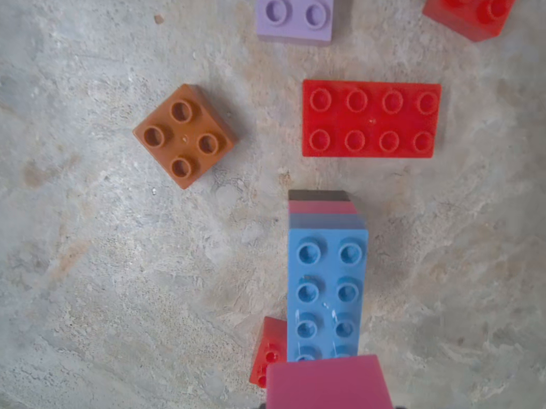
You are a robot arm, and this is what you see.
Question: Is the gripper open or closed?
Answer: It's not possible to tell, because the gripper's fingers can't be seen clearly in this photo.

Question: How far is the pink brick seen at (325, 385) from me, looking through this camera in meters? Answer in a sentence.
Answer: The range from the camera to the pink brick seen at (325, 385) is 0.088 m.

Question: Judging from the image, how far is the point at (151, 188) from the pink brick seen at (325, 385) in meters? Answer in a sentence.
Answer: A straight line from the point at (151, 188) to the pink brick seen at (325, 385) would be 0.140 m long.

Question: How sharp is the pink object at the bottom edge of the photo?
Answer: Slightly blurry

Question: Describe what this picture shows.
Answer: Several toy building bricks, in colours including red, orange-brown, light purple, blue and pink, are seen from above on a mottled grey surface, with some of them stacked.

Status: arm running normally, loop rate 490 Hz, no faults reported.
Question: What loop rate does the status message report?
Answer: The reported loop rate is 490 Hz.

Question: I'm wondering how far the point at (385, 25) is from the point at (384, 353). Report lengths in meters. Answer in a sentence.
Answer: Measured in 3D, the distance from the point at (384, 353) to the point at (385, 25) is 0.181 m.

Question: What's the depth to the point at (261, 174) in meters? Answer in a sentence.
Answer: From the viewpoint of this photo, the point at (261, 174) is 0.190 m away.

